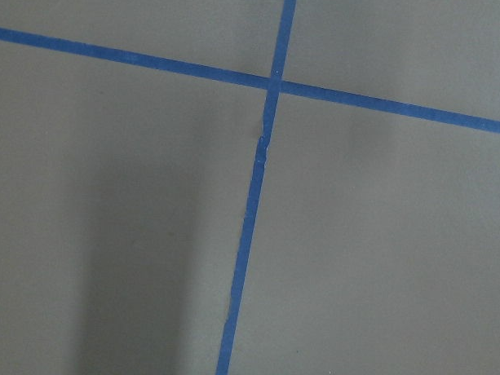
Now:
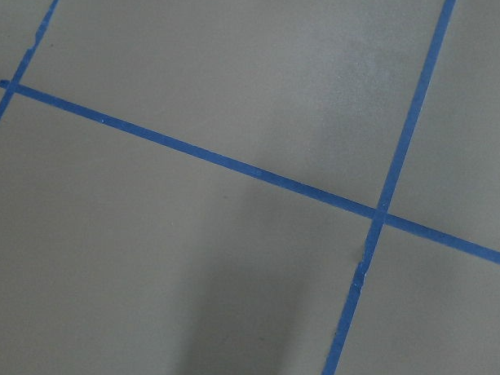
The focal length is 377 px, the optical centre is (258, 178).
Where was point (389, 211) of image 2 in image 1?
[283, 78]
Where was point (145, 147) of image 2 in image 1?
out of view
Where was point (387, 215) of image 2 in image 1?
[282, 82]
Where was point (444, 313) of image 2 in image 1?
[348, 172]
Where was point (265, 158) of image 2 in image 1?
[138, 39]
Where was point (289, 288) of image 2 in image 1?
[190, 178]
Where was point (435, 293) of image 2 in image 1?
[339, 154]
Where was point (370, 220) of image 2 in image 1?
[265, 91]
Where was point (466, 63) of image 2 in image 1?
out of view
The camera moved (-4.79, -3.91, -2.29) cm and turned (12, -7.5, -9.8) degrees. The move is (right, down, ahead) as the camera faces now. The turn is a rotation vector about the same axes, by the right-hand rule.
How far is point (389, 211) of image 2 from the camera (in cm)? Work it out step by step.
Match in image 1: (283, 78)
Lens distortion: small
With the camera's turn undone = (283, 78) rotated by (-12, 7.5, 9.8) degrees = (342, 168)
Disparity in x = 342 − 389 = -47 px
Pixels from centre = 342 − 258 = 84 px
Depth = (focal length × move right − pixels from centre × move ahead) ÷ disparity = (377 × (-4.79) − 84 × (-2.29)) ÷ (-47) = (-1805.83 − (-192.36)) ÷ (-47) = -1613.47 ÷ (-47) = 34.3 cm
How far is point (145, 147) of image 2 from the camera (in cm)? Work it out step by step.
Match in image 1: out of view, so can't triangulate
Estimated depth ≈ 37.5 cm
